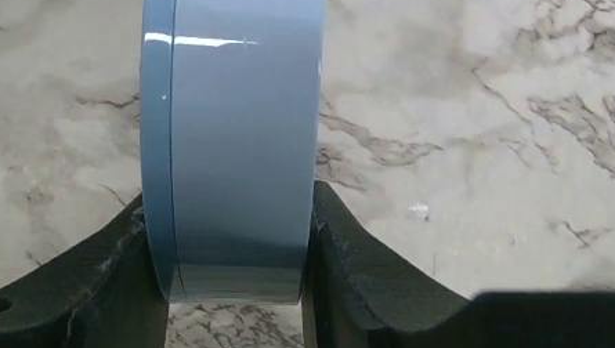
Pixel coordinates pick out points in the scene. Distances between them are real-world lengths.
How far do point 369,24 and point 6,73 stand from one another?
15.6 cm

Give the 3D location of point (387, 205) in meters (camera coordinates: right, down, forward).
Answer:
(0.035, 0.013, 0.270)

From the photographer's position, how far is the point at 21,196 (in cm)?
23.0

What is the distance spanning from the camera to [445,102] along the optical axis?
0.908 ft

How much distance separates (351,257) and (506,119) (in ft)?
0.691

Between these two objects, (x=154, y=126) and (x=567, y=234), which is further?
(x=567, y=234)

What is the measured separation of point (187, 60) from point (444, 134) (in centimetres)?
20.6

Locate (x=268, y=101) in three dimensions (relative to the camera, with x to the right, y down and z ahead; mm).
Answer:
(-6, -11, 90)

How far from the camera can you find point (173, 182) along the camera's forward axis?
9.3cm

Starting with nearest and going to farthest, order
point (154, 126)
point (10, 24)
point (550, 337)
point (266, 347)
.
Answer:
1. point (550, 337)
2. point (154, 126)
3. point (10, 24)
4. point (266, 347)

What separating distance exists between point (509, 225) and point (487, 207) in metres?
0.014

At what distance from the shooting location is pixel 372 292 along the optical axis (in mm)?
82

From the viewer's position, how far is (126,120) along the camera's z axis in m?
0.240

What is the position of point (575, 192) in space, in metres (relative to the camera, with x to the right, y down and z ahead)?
(0.127, 0.008, 0.294)

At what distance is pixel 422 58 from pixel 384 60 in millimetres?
18

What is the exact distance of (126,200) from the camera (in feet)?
0.789

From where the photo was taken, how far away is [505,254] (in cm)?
28.5

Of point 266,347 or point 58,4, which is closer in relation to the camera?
point 58,4

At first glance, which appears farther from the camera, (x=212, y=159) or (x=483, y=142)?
(x=483, y=142)

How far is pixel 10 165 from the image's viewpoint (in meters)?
0.229

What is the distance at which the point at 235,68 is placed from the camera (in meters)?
0.088

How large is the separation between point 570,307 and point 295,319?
0.230m

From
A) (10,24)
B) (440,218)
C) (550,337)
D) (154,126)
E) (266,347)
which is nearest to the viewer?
(550,337)
